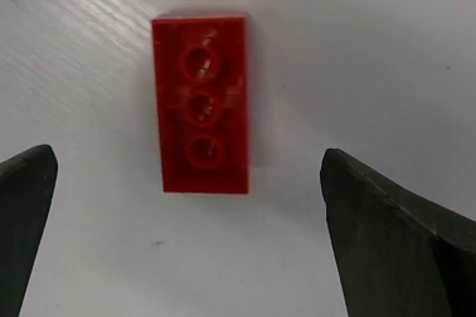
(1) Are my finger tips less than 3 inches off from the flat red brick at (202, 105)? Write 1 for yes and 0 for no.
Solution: 1
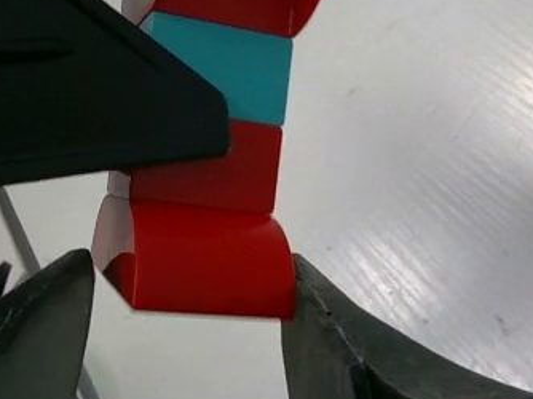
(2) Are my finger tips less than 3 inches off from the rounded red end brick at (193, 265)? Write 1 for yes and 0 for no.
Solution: 1
